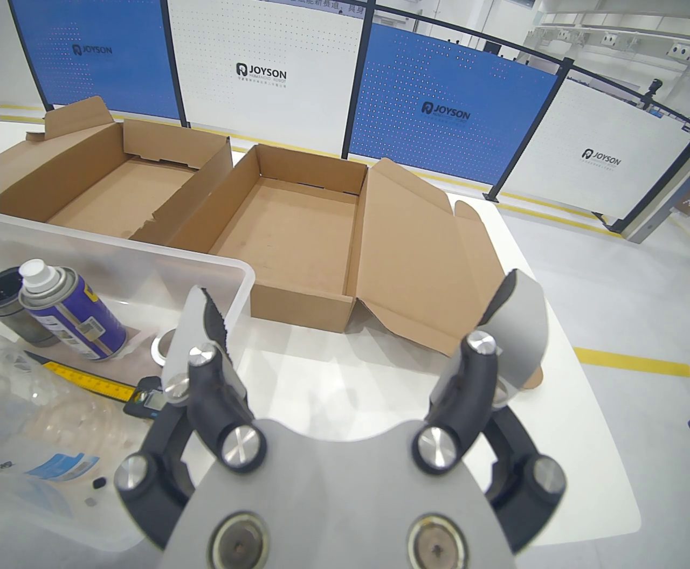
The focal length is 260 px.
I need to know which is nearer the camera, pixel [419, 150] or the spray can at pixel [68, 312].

the spray can at pixel [68, 312]

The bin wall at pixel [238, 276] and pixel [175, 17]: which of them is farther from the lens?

pixel [175, 17]

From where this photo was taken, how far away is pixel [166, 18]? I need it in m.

1.723 meters

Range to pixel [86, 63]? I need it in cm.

196.1 centimeters

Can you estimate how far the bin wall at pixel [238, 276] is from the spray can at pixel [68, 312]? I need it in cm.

13.4 centimeters

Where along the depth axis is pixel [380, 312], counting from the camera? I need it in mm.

259 millimeters

